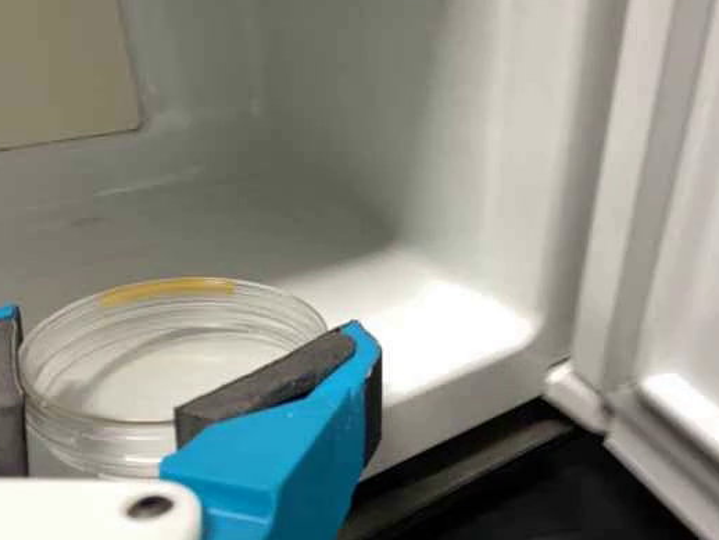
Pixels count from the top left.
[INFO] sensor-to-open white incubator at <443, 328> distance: 29.4 cm
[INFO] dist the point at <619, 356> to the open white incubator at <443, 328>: 7.8 cm
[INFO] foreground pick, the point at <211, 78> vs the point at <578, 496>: the point at <578, 496>
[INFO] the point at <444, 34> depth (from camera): 27.8 cm
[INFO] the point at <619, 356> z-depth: 25.0 cm
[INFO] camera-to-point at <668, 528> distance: 27.3 cm
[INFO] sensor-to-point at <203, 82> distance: 42.8 cm
